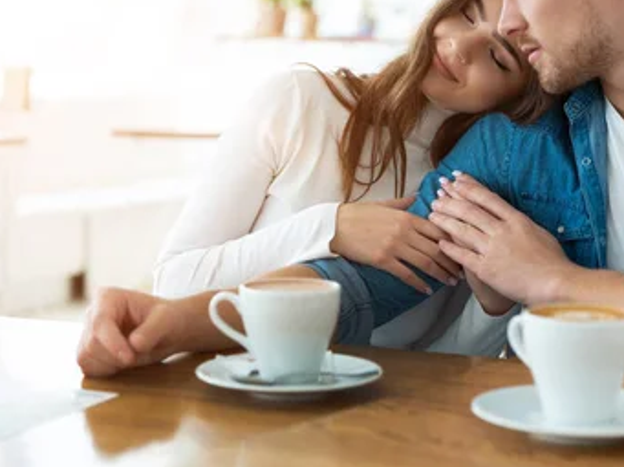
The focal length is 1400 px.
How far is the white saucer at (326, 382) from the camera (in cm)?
131.2
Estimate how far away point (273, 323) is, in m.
1.271
